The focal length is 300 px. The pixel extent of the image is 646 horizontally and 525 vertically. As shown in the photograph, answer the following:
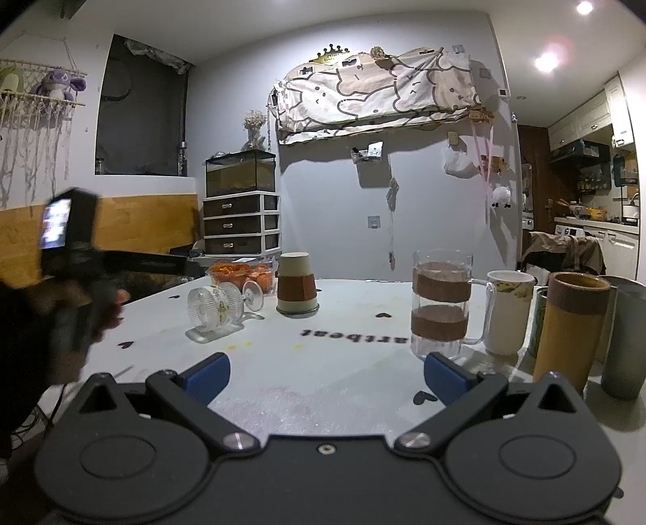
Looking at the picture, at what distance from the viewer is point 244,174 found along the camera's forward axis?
50.42 inches

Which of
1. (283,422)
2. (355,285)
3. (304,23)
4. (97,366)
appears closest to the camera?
(283,422)

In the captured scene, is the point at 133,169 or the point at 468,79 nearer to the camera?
the point at 468,79

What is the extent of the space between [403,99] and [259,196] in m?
0.77

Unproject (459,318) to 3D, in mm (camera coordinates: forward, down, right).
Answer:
(332, 45, 153)

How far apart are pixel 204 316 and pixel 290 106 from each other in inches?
48.42

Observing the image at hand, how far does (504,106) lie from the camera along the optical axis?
100.1cm

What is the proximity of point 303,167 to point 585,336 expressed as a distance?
136.9cm

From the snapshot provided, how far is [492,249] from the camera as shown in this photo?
1174 mm

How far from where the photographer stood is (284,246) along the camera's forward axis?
4.913 ft

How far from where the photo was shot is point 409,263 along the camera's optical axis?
4.328 ft

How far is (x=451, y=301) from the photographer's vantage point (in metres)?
0.32

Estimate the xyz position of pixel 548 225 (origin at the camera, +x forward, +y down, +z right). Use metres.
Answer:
(2.709, -0.619, 2.486)

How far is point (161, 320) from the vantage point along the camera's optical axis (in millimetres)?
518

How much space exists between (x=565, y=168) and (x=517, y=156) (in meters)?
2.50

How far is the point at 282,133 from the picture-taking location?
1332 millimetres

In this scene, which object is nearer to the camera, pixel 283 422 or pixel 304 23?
pixel 283 422

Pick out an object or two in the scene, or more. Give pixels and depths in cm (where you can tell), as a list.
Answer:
- grey tumbler (623, 335)
- white mug (506, 310): 31.0 cm
- tall yellow-brown tumbler (569, 327): 21.1 cm
